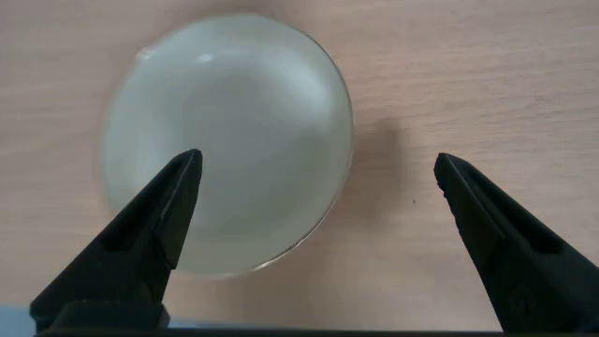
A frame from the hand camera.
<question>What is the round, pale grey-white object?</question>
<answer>A plate or shallow bowl</answer>
<question>the depth at the spot at pixel <130, 126>? Round it.</question>
<answer>19 cm.</answer>
<question>Say whether the dish at <229, 140> is located less than 30 cm from the camera that shot this.</question>
<answer>Yep.</answer>
<question>Estimate how far from the lens the spot at pixel <369, 44> is. Round it.</question>
<answer>18 cm.</answer>
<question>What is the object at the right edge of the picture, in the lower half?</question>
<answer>It is a black finger of the gripper.</answer>
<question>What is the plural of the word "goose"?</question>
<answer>The plural of "goose" is "geese".</answer>
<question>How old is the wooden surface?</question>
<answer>Can't tell from the photo</answer>
<question>Please compute the straight-line distance between the spot at pixel <379, 171> and the dish at <229, 140>. Round it.</question>
<answer>9 cm.</answer>
